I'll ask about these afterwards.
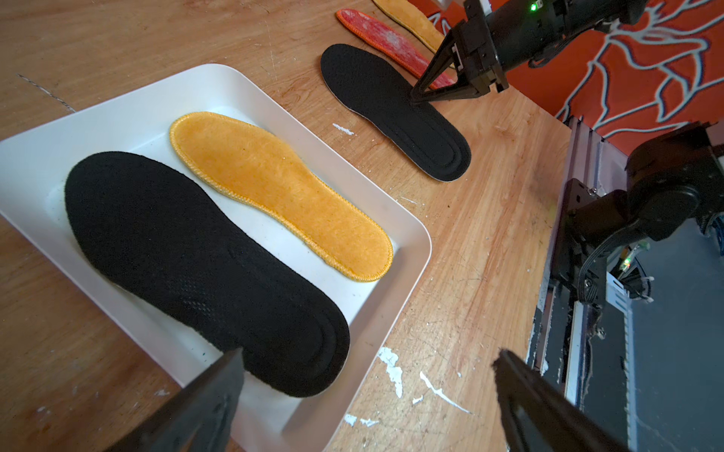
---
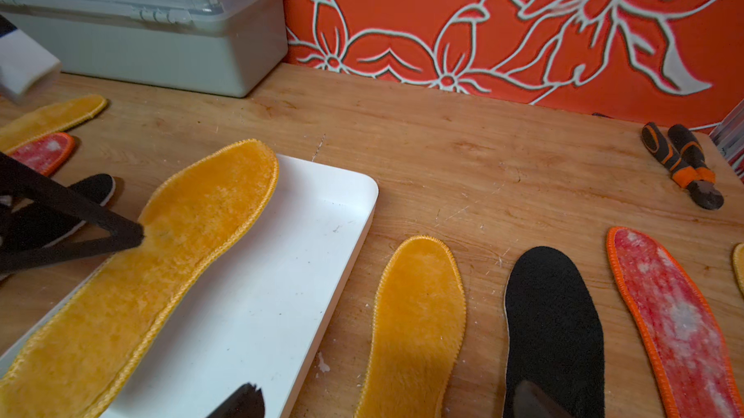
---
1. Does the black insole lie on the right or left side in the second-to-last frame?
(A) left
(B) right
(A) left
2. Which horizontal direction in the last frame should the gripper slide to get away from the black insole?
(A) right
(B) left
(B) left
